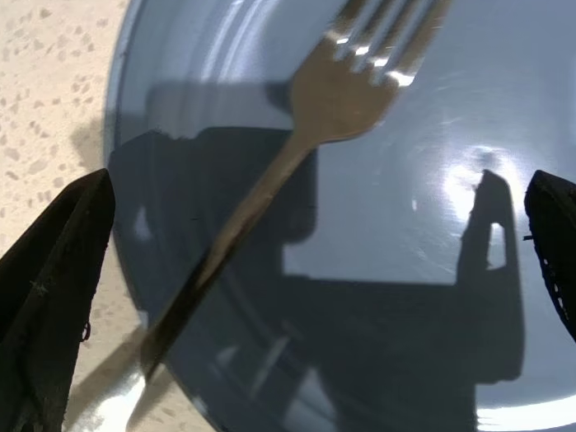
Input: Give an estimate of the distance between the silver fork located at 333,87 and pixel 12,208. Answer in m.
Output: 0.108
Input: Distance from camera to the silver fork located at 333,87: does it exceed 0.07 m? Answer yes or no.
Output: Yes.
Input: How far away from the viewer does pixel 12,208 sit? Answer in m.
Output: 0.169
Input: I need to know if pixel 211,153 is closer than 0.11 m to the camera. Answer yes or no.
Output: No.
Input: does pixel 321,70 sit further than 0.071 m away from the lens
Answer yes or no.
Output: Yes.
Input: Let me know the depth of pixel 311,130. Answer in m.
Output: 0.153
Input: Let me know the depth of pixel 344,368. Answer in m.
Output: 0.156
